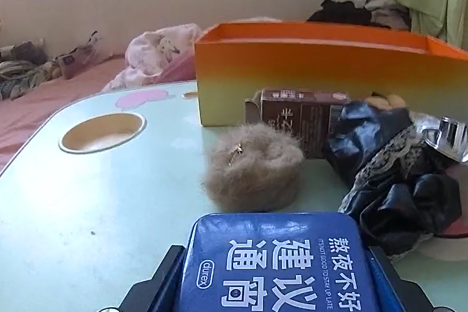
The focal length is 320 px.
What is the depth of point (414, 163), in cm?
13.7
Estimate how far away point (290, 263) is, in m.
0.103
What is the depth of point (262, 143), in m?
0.161
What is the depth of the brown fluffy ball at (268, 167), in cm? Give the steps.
Real span ≈ 4.6 cm
Endpoints: (206, 167), (302, 167)
Span in the image = 302 - 206 = 96 px
Depth = focal length · real span / span in the image = 320 · 4.6 / 96 = 15.3 cm
